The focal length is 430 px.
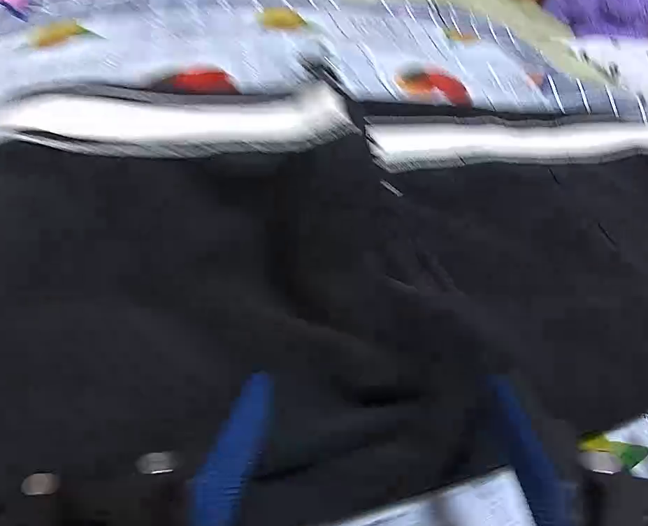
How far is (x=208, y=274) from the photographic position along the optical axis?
193 millimetres

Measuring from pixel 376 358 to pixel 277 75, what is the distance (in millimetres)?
278

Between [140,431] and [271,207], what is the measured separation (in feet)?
0.409

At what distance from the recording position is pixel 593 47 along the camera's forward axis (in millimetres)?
799

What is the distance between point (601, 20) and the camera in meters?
0.891

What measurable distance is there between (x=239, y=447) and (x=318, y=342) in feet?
0.276

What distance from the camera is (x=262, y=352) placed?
0.556ft

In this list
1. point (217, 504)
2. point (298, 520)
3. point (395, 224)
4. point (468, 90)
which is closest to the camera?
point (217, 504)

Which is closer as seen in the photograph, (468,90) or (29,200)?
(29,200)

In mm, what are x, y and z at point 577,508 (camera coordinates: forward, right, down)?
(58, 44, 45)

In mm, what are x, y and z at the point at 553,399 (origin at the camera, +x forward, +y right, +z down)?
(177, 109, 66)

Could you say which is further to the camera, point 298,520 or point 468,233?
point 468,233

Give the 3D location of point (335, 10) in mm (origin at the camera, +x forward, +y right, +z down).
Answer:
(484, 6, -324)

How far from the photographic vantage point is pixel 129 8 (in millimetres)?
423

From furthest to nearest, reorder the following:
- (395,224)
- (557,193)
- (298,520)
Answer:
(557,193)
(395,224)
(298,520)

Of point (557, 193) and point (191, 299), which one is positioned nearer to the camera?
point (191, 299)

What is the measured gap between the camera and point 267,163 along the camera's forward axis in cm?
22.5

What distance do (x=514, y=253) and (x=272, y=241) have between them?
5.63 inches

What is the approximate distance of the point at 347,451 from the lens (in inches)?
5.81

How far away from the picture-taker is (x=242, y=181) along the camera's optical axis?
221mm

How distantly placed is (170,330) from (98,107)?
0.469ft

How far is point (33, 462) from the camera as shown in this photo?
0.121 meters

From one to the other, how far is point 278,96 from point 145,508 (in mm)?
228
